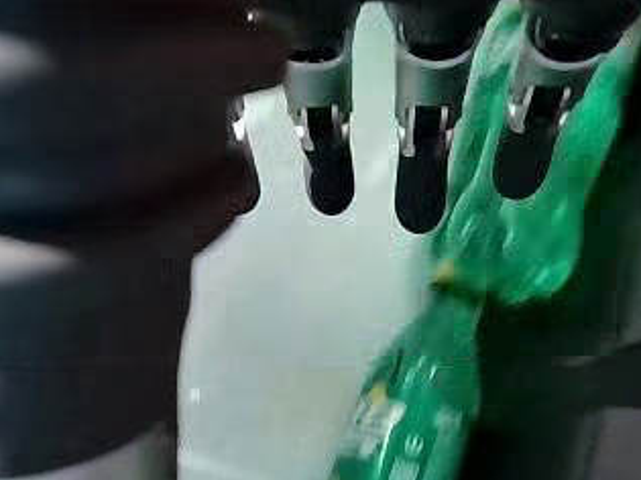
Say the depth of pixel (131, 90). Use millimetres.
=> Around 51 millimetres.
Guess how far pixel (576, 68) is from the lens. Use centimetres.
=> Around 13.6 centimetres.
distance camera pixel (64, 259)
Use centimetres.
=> Around 5.2 centimetres.
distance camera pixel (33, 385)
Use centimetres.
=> Around 5.5 centimetres.
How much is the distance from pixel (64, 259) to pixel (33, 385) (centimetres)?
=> Around 1.3 centimetres.
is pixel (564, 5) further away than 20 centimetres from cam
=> No.
